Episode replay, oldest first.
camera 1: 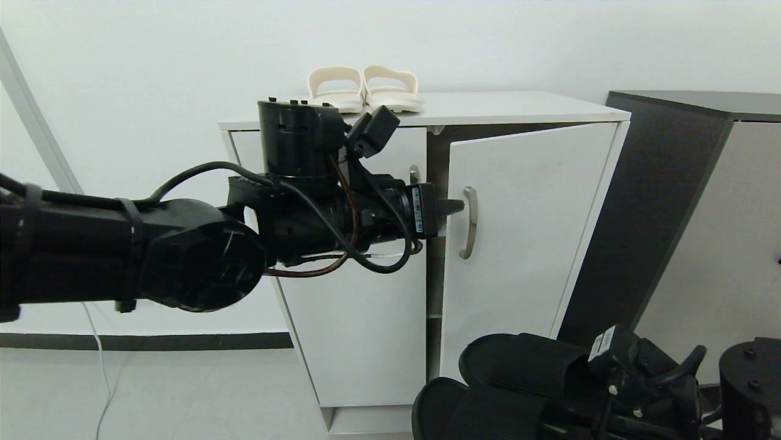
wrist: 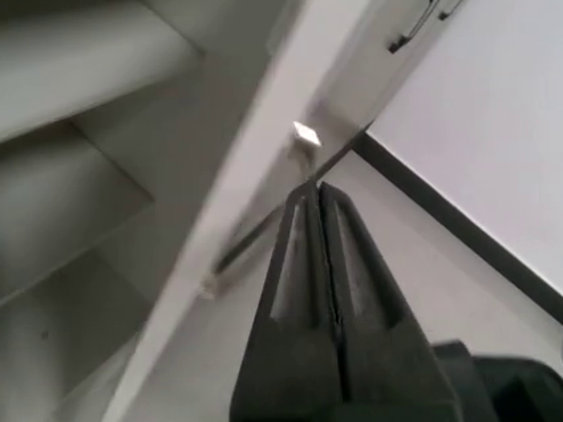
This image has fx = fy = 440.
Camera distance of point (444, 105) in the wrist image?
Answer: 1115mm.
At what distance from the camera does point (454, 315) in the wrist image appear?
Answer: 1113mm.
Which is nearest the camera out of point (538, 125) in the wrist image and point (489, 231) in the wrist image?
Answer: Point (538, 125) in the wrist image.
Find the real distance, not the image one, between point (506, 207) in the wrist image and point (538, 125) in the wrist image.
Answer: 241mm.
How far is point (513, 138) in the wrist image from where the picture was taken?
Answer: 1068mm.
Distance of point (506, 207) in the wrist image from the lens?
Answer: 1164mm.
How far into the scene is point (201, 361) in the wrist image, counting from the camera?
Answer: 891mm.
